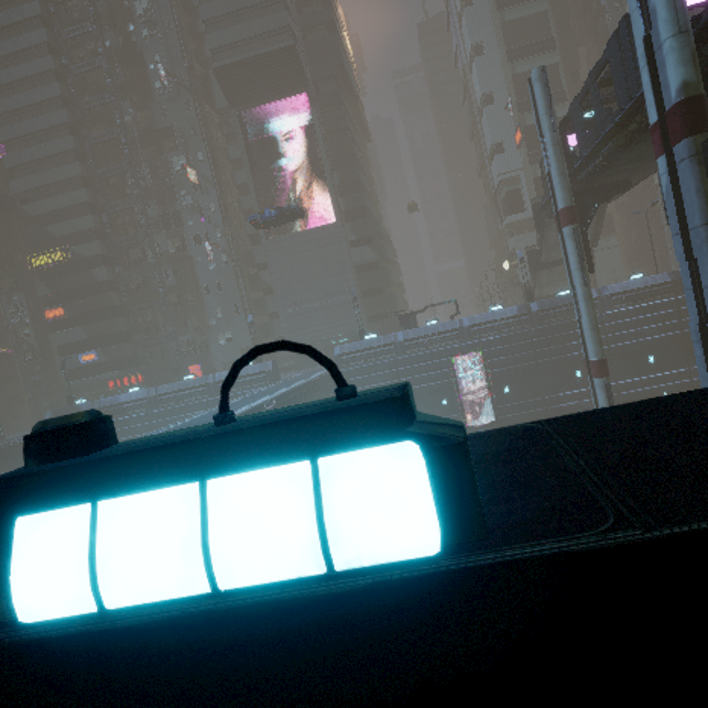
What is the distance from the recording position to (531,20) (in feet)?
177

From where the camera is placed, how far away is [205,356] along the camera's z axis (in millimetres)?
59790

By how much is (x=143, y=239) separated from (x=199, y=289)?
899cm

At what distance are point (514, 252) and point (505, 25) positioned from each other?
25927 mm

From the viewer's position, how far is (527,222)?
200 feet

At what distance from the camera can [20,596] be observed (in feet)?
4.14

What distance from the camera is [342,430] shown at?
1143 mm

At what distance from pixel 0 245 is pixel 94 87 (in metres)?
21.9

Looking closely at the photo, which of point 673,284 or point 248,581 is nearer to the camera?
point 248,581

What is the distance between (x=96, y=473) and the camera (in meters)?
1.27

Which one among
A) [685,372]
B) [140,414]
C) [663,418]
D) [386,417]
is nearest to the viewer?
[386,417]

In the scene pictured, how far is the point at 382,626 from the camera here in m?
1.16

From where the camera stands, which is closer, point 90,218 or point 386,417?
point 386,417

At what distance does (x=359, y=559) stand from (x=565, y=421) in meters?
1.34

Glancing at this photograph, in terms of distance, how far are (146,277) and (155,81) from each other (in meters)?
22.6

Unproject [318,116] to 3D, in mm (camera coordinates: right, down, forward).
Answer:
(-3758, -26466, 54518)

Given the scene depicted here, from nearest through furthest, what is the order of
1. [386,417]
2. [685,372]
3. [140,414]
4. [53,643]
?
[386,417]
[53,643]
[685,372]
[140,414]

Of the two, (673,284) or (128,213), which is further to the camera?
(128,213)

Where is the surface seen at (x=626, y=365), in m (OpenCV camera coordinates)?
(23.18, 0.99, 39.37)

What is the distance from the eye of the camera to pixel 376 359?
4439cm

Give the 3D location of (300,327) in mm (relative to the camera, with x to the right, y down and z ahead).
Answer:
(-5875, -2994, 55777)

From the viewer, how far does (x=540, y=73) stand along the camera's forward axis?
2660 cm

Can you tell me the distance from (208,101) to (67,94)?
1552 centimetres
